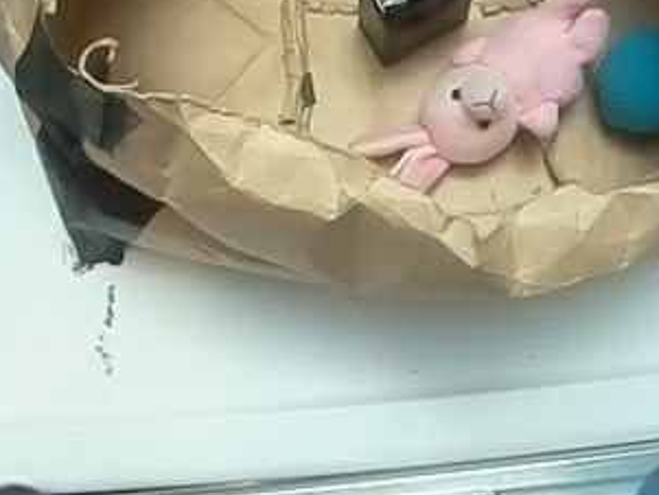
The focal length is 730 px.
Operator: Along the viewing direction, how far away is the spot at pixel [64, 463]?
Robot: approximately 28.0 cm
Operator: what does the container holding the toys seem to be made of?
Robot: it looks like crumpled brown paper.
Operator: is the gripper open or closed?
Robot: can't really tell, the gripper isn't clearly in view
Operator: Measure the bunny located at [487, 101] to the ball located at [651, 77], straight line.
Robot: approximately 6.3 cm
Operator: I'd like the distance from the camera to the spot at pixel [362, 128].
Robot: approximately 29.4 cm
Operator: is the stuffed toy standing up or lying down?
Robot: it's lying down.
